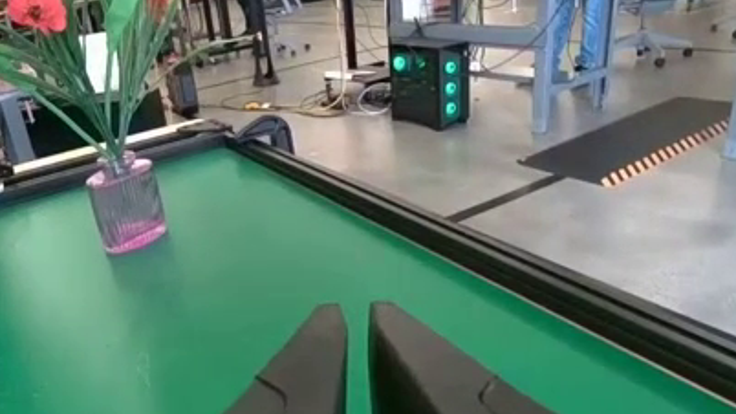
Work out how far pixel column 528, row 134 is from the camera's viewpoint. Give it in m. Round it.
Around 3.41 m.
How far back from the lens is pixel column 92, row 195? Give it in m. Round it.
Around 0.49 m.
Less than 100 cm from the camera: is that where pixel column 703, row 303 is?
No.
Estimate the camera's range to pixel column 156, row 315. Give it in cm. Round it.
Around 41 cm.
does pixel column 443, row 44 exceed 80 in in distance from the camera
Yes.
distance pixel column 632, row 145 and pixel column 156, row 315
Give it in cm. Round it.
Around 307 cm.
